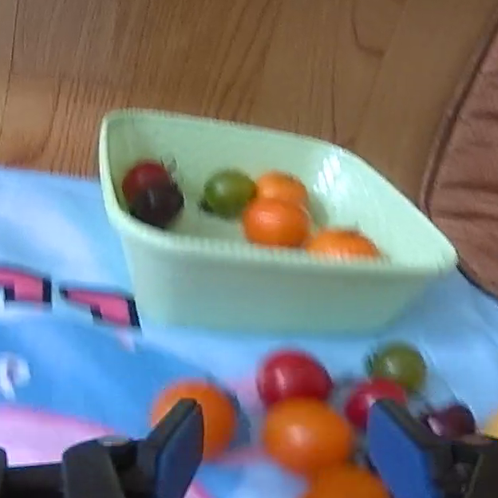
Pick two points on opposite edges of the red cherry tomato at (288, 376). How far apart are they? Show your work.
Actual size ≈ 2.8 cm
Edge pixels: (257, 380), (328, 373)
Apparent size = √((328 − 257)² + (380 − 373)²) = 71 px
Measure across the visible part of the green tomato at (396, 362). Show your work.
Actual size ≈ 2.6 cm
Edge pixels: (373, 353), (426, 375)
Apparent size = √((426 − 373)² + (375 − 353)²) = 57 px
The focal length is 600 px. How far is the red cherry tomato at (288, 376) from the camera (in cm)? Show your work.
Depth = focal length × actual size ÷ apparent size = 600 × 2.8 ÷ 71 = 23.7 cm
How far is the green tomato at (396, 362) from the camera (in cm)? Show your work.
Depth = focal length × actual size ÷ apparent size = 600 × 2.6 ÷ 57 = 27.4 cm
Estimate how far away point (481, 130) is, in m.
0.46
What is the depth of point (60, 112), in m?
0.38
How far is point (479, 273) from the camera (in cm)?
40.7
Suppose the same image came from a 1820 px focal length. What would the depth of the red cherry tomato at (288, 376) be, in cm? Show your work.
Depth = focal length × actual size ÷ apparent size = 1820 × 2.8 ÷ 71 = 71.8 cm
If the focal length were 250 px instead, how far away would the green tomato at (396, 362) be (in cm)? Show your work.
Depth = focal length × actual size ÷ apparent size = 250 × 2.6 ÷ 57 = 11.4 cm
